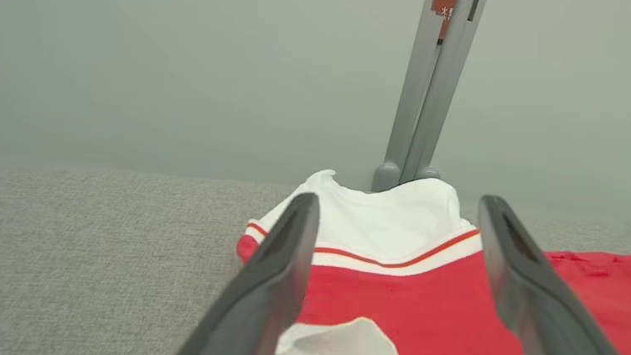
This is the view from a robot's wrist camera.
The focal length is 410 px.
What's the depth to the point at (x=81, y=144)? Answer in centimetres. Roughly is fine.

60 cm

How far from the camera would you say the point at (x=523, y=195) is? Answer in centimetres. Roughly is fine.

66 cm

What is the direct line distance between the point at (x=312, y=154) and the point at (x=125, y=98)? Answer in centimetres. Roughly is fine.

25 cm

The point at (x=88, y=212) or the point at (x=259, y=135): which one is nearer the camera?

the point at (x=88, y=212)

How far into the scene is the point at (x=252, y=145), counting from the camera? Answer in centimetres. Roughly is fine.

60 cm

